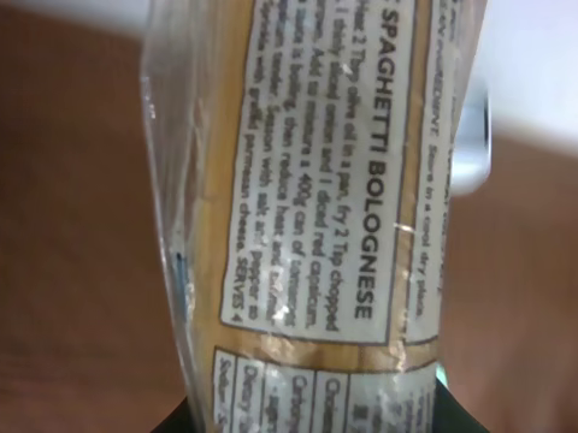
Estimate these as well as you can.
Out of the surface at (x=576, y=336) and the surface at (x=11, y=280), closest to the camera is the surface at (x=11, y=280).
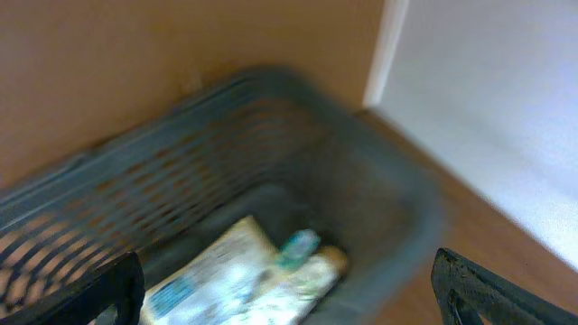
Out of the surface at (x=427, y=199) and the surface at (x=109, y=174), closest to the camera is the surface at (x=427, y=199).
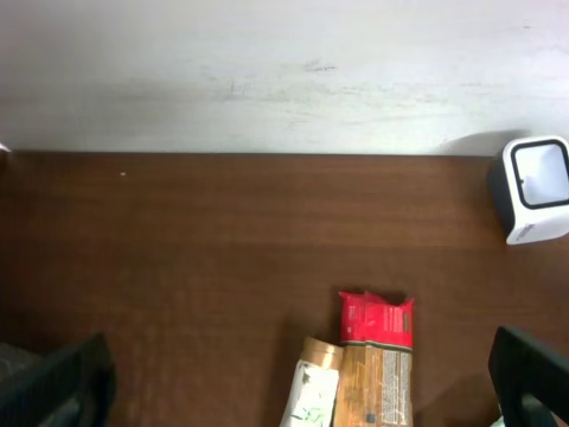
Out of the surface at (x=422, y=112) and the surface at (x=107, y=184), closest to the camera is the surface at (x=422, y=112).
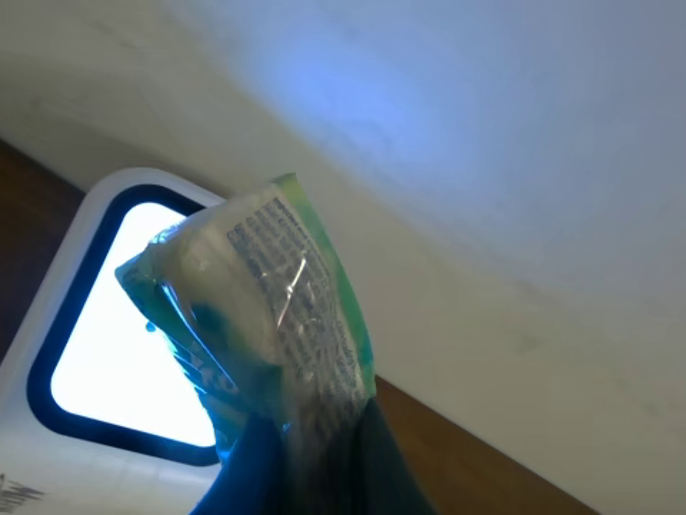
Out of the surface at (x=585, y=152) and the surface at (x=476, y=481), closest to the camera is the surface at (x=585, y=152).
